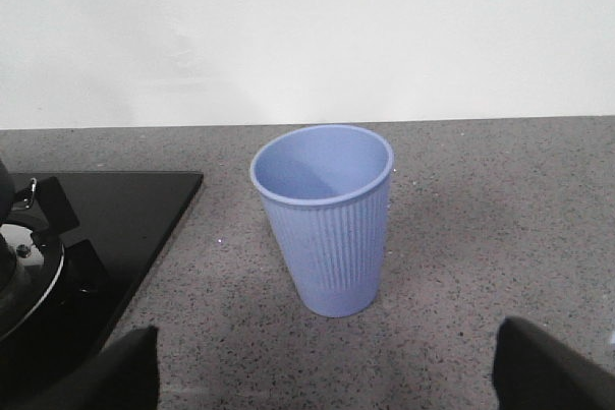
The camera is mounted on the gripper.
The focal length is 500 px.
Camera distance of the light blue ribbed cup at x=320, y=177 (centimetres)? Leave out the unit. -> 32.5
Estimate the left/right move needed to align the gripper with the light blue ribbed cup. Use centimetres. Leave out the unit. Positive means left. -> 0.4
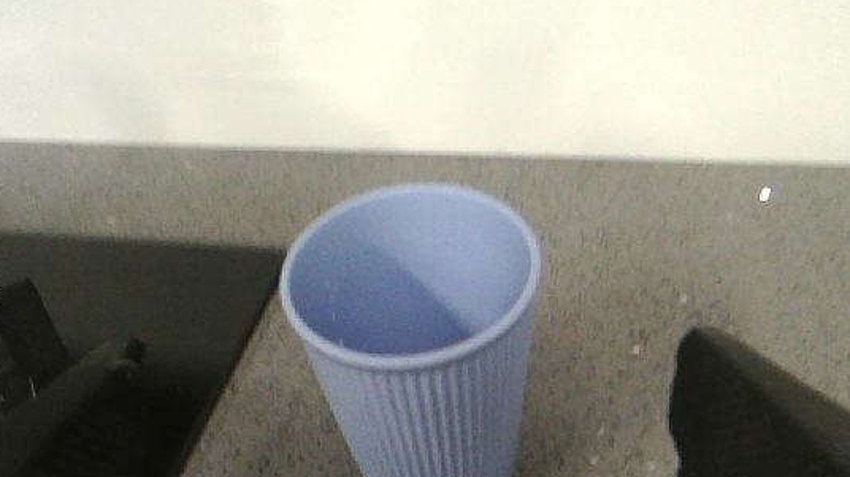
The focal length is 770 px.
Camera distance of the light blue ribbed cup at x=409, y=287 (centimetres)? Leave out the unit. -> 29.5
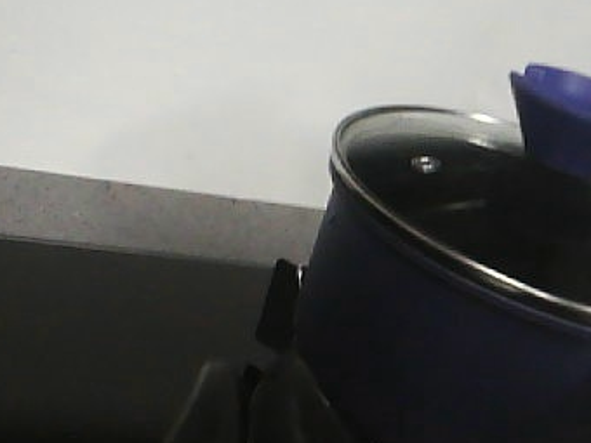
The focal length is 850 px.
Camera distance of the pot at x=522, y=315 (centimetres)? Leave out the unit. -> 26.4
